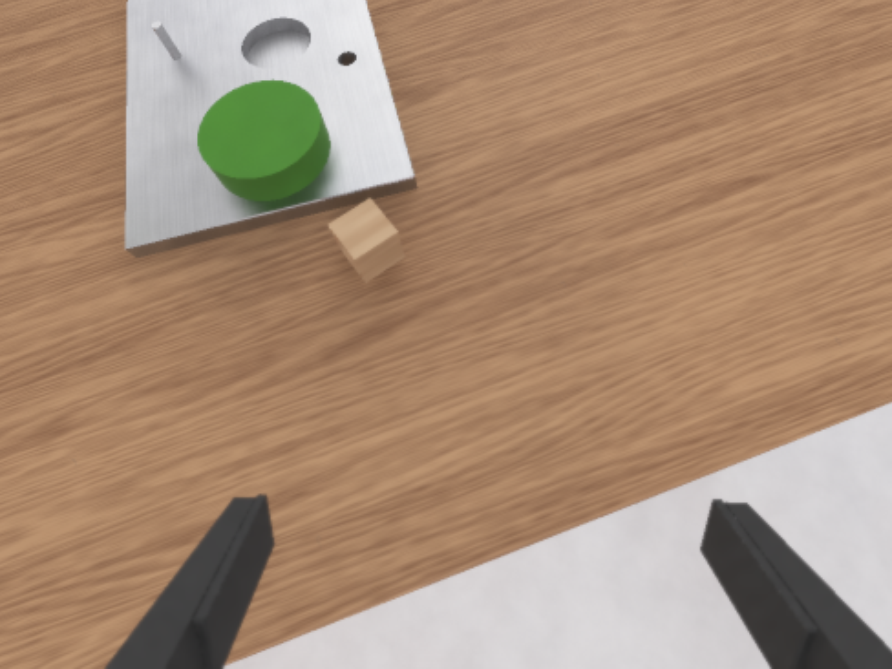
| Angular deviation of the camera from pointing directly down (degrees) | 20 |
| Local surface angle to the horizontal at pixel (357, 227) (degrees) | 0 |
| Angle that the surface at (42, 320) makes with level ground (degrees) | 0 |
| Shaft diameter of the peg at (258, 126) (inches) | 2 |
